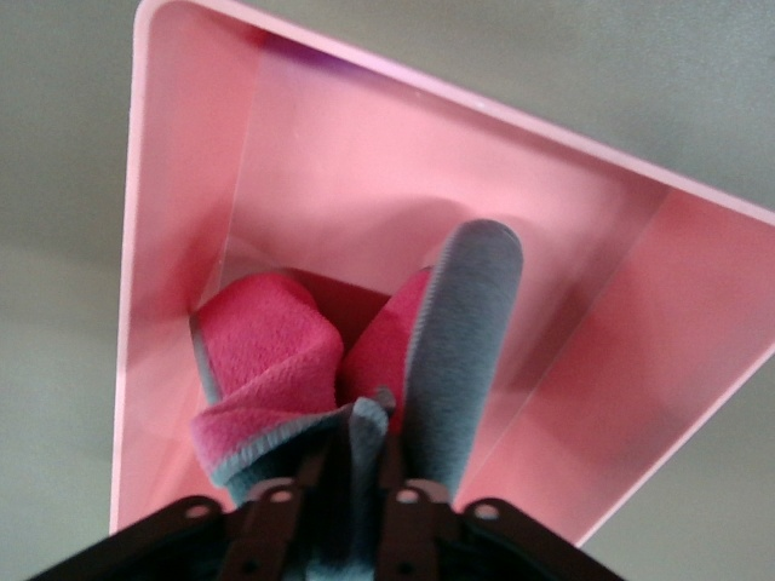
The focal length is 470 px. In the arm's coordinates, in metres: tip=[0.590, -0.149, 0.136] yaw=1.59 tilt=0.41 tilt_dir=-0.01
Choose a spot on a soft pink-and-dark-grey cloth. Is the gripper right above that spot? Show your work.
Soft pink-and-dark-grey cloth: pixel (363, 377)
Spot straight below the gripper: (359, 462)
Error right in the image ≈ -0.001 m
Error up in the image ≈ -0.007 m (measured in the arm's xy plane; from this camera angle, the point appears above the landing spot)
Image right, in the arm's axes = (cos(yaw), sin(yaw)) = (cos(1.59), sin(1.59)) = (-0.019, 1.000)
Image up, in the arm's axes = (-sin(yaw), cos(yaw)) = (-1.000, -0.019)
Move = error right × image right + error up × image up = -0.001 × (-0.019, 1.000) + (-0.007) × (-1.000, -0.019) = (0.007, -0.001) m
New position = tip + move = (0.590, -0.149) + (0.007, -0.001) = (0.597, -0.150) m
Length of the move = √(0.007² + (-0.001)²) = 0.007 m
Lined up (within 0.02 m)? 0.007 < 0.02, so yes
